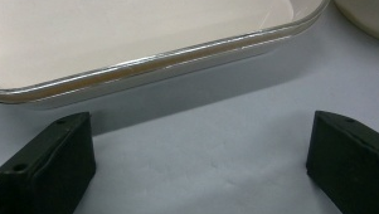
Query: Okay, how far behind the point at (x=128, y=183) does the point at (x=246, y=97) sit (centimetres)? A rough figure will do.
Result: 2 centimetres.
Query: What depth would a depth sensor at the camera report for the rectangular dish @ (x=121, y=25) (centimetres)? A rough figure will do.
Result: 14 centimetres.
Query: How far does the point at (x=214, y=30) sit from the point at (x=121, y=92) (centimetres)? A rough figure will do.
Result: 6 centimetres.
